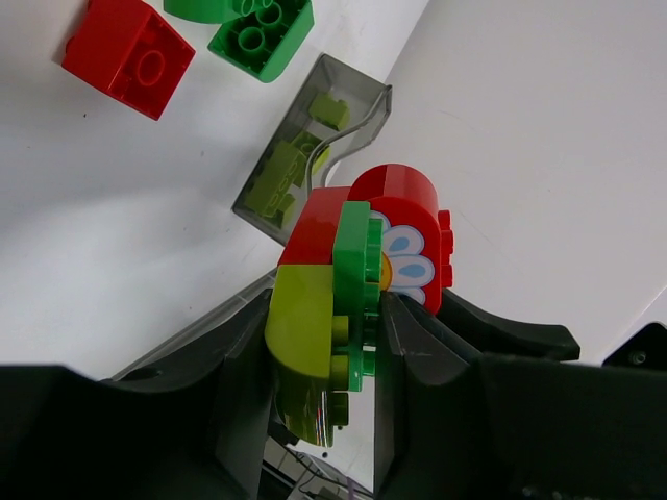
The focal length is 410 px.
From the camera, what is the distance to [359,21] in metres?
0.38

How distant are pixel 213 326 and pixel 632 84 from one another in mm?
744

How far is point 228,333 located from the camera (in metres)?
0.10

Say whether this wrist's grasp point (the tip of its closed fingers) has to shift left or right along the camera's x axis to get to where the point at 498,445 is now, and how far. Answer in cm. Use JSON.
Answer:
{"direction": "right", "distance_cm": 2.2}

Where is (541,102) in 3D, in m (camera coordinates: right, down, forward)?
(0.327, -0.238, 0.638)

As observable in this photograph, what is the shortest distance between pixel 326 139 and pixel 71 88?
0.805 ft

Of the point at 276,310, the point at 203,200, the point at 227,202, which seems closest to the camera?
the point at 276,310

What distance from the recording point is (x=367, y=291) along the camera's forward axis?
0.13m

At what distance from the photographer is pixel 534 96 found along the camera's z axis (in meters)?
0.64

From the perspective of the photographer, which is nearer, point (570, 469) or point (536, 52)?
point (570, 469)

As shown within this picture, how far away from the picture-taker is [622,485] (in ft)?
0.09

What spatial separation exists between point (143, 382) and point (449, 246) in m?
0.12

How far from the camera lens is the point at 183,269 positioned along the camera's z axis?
33.0 centimetres

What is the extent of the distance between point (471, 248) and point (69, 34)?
2.177 feet

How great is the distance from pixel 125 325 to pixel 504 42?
2.165 feet

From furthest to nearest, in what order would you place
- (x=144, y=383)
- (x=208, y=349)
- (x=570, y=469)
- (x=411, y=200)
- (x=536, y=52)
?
(x=536, y=52)
(x=411, y=200)
(x=208, y=349)
(x=144, y=383)
(x=570, y=469)

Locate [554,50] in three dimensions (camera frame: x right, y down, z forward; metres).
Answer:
(0.339, -0.311, 0.619)

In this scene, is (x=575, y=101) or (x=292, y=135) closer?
(x=292, y=135)

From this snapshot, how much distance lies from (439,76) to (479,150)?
0.14 metres

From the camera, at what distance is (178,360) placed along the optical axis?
0.274 feet

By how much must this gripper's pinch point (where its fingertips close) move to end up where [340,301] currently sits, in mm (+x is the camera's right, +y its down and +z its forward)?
(8, -2, -22)

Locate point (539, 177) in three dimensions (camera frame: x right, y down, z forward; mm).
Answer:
(334, -124, 660)

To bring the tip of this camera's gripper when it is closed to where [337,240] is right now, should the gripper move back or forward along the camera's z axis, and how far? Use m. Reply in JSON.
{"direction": "back", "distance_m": 0.025}

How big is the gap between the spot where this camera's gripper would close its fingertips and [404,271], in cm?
3.5

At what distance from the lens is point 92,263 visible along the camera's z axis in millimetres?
213

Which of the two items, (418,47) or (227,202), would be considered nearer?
(227,202)

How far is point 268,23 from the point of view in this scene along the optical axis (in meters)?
0.21
